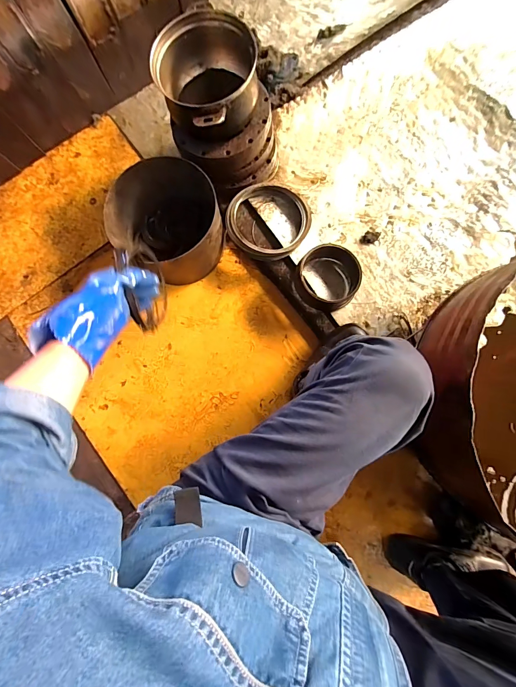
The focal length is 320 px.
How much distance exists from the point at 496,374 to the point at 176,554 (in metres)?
0.57

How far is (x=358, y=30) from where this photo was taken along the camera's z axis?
1.02m

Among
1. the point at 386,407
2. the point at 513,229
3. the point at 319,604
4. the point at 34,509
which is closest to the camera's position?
the point at 34,509

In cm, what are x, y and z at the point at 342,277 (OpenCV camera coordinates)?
(22.4, -17.5, 84.3)

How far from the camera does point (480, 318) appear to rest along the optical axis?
47.8 cm

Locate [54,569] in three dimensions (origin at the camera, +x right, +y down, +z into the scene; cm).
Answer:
(-11.1, 12.4, 17.5)

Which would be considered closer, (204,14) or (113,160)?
(204,14)

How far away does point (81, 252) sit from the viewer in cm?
93.3

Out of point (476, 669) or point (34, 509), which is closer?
point (34, 509)

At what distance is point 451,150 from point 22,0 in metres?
1.17

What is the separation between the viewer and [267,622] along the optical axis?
0.751ft

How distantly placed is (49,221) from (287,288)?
0.74 metres

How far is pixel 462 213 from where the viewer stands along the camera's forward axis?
2.863ft

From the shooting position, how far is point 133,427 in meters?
0.85

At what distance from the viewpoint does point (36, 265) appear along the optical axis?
0.93 metres

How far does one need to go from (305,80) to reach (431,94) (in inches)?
15.05

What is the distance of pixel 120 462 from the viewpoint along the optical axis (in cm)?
84.4

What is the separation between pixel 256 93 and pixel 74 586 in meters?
0.92

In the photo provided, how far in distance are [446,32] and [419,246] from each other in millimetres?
724

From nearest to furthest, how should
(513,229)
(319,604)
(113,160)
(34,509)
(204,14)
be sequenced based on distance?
(34,509) → (319,604) → (204,14) → (513,229) → (113,160)

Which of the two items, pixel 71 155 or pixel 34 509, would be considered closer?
pixel 34 509

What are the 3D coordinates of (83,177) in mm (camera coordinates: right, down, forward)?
(-531, -507, 972)

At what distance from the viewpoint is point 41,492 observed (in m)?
0.25
